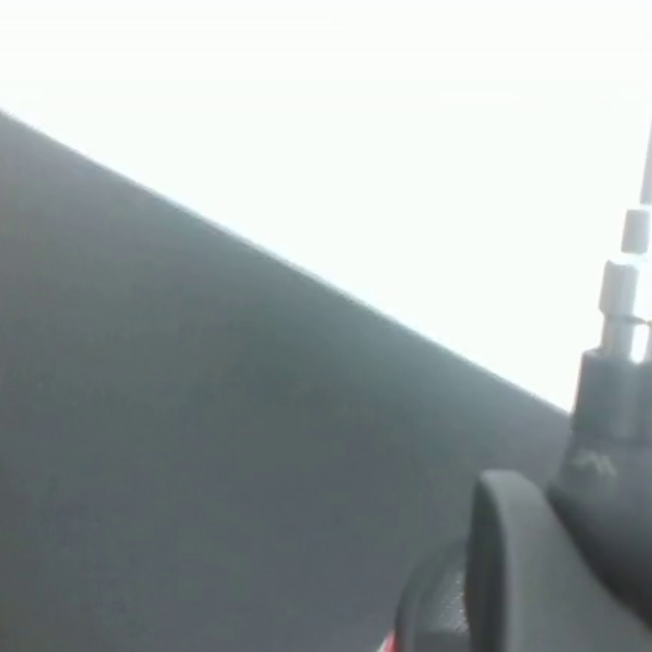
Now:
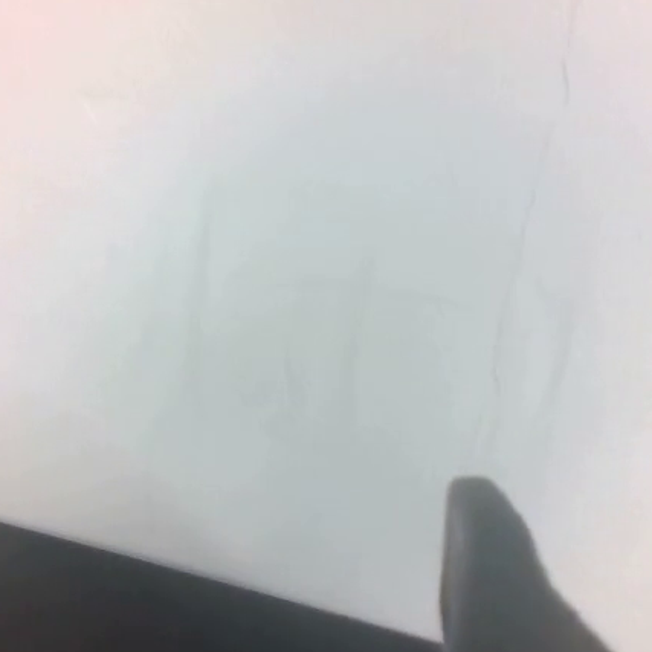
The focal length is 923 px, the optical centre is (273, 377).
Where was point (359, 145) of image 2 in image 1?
out of view
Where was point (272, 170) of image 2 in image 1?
out of view
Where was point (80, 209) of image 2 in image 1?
out of view
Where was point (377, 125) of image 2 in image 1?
out of view
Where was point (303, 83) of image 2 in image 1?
out of view
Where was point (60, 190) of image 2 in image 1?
out of view
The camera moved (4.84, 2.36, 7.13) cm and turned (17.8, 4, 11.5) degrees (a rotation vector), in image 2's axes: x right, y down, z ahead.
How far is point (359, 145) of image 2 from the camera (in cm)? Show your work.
In image 1: out of view, so can't triangulate
Estimated depth ≈ 30.8 cm
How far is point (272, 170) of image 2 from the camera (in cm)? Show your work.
In image 1: out of view, so can't triangulate
Estimated depth ≈ 32.1 cm
